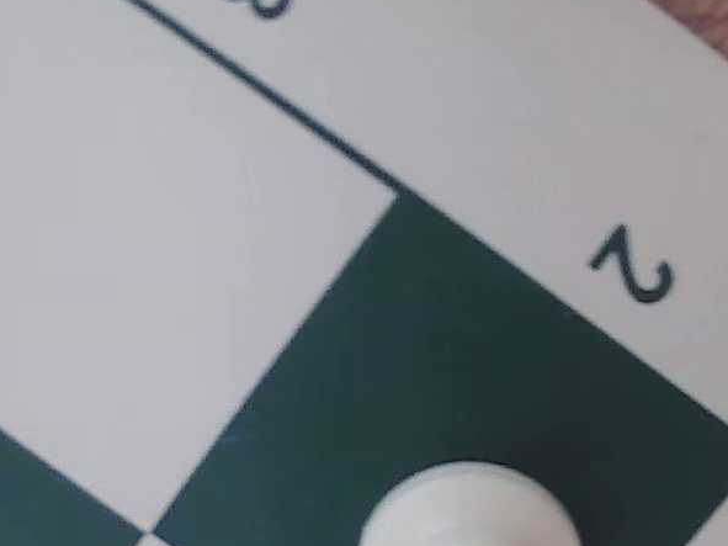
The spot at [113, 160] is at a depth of 12.2 cm.
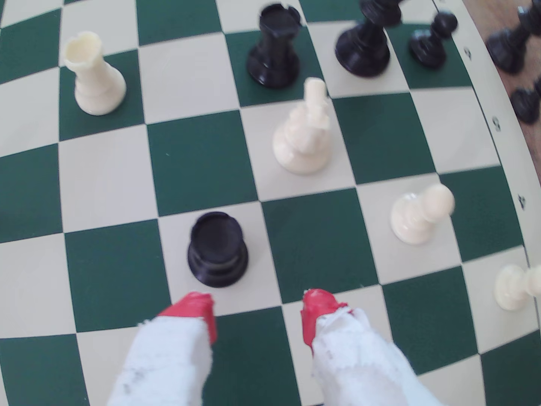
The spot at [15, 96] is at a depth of 16.8 cm.
